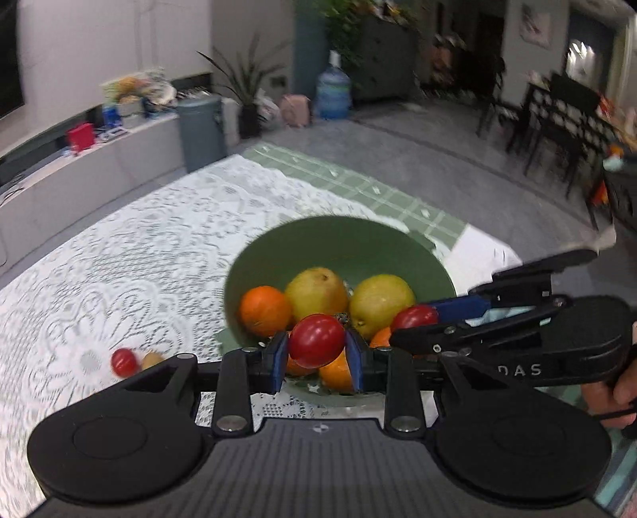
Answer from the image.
Operator: Depth estimate for the small red fruit at (x=124, y=362), please. Roughly is fine. Say it as you would aloud.
Robot: nine inches
Operator: how far past pixel (x=327, y=203) is pixel (x=276, y=147), depth-wise
Roughly is fine. Say it as you would aloud.
Robot: seven inches
Operator: Please report the distance between the lens and pixel (x=162, y=93). Roughly is fine. Say it as you would aloud.
Robot: fifty-two inches
Operator: Find the distance between pixel (x=219, y=259) and the camera. Roughly is fine. Say it as you would aloud.
Robot: fifteen inches
Operator: What's the camera's distance to pixel (x=524, y=297)? Roughly is fine. Say it as you would aloud.
Robot: six inches
Operator: Work out how far pixel (x=480, y=110) is from the camera's viewpoint. Roughly is fine. Say it as you would aloud.
Robot: one hundred thirty-eight inches
Operator: Would you say pixel (x=410, y=360) lies more than 8 inches from where the camera is?
Robot: no
